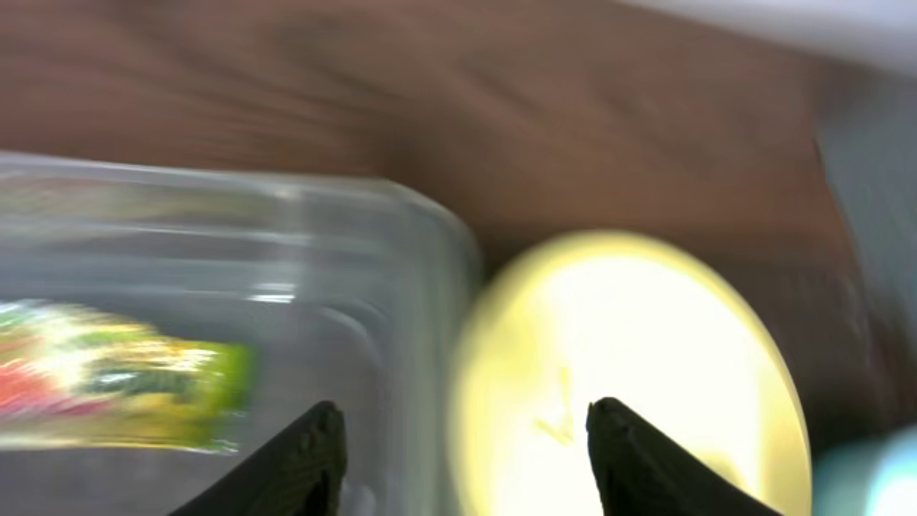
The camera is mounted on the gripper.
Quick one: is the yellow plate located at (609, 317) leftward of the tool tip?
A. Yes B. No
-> B
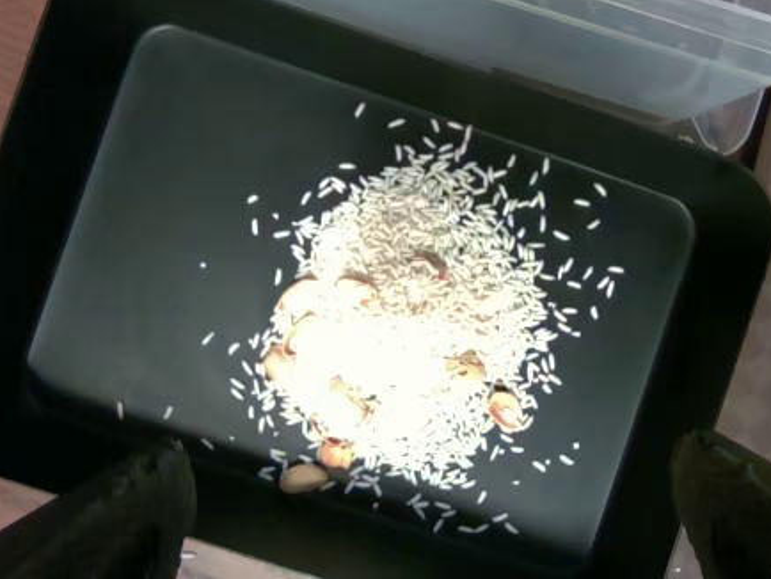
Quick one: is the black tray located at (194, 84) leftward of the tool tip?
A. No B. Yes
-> B
